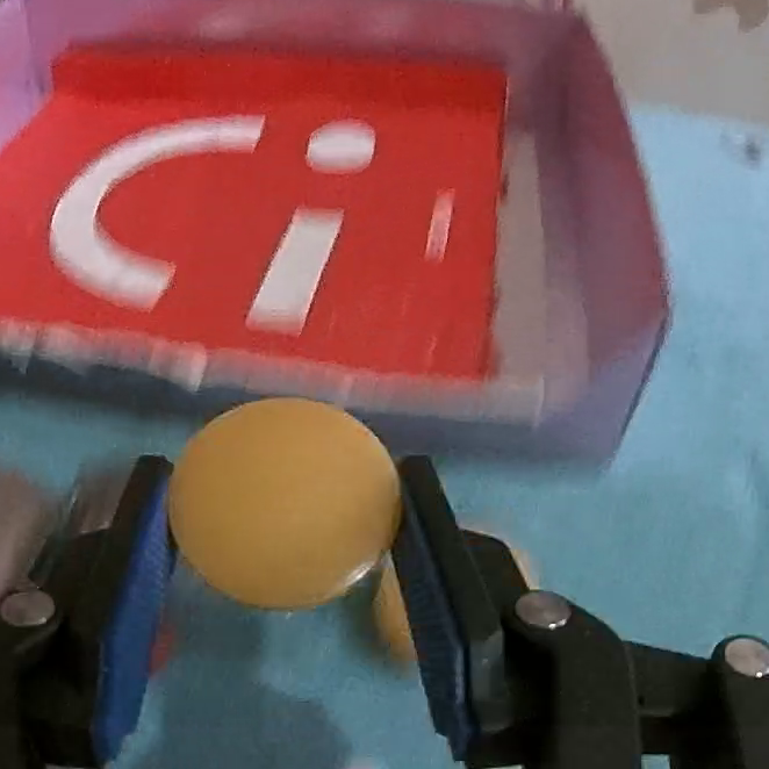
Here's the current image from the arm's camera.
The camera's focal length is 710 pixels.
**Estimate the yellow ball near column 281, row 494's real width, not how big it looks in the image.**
My estimate is 0.036m.

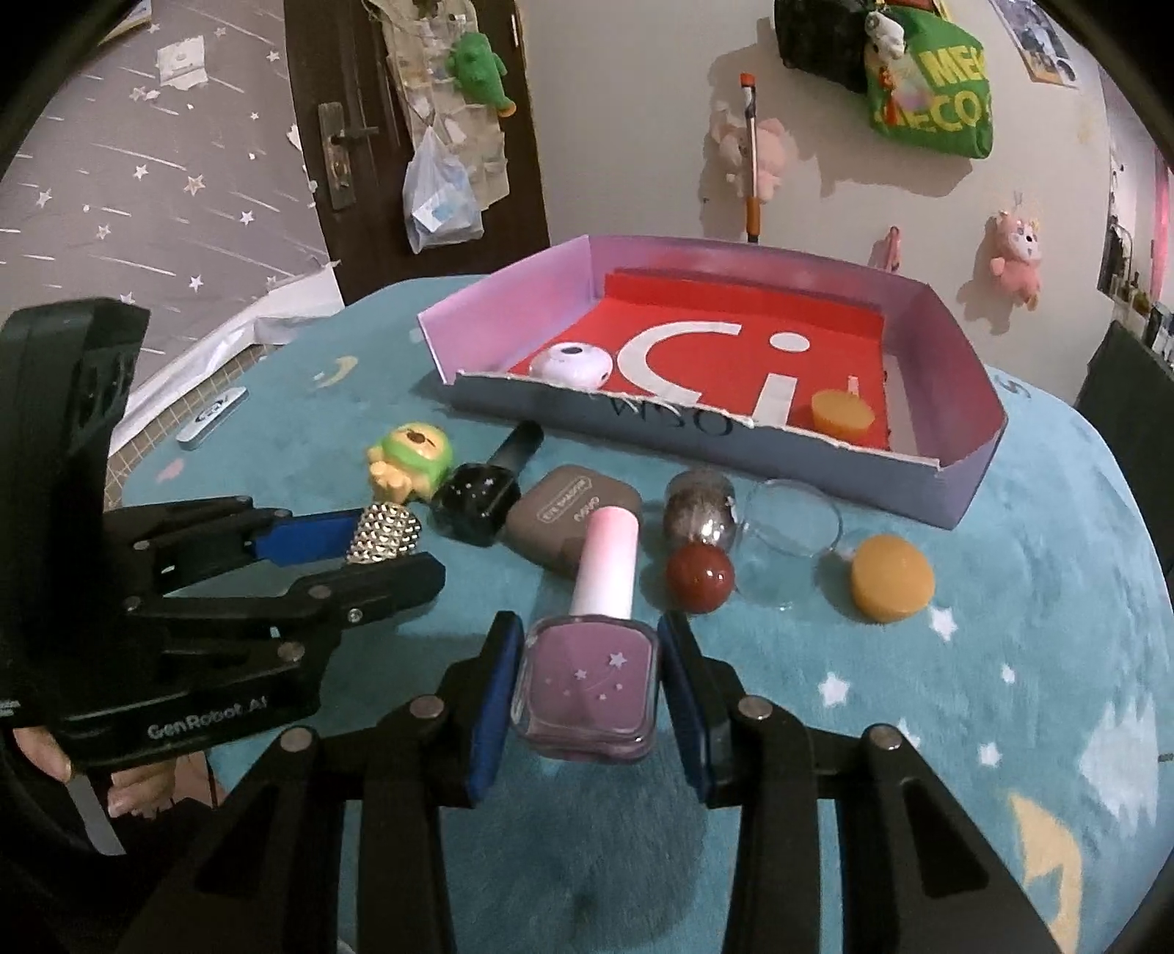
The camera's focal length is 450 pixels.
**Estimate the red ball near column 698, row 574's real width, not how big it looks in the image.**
My estimate is 0.024m.

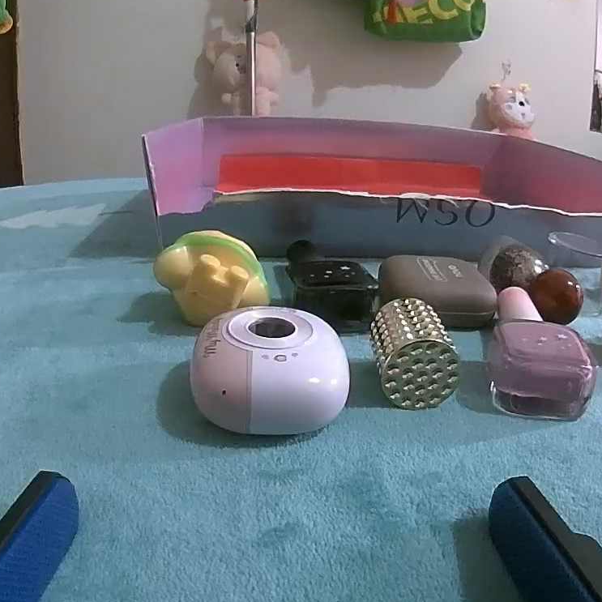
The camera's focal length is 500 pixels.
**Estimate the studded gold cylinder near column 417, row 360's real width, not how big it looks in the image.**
My estimate is 0.024m.

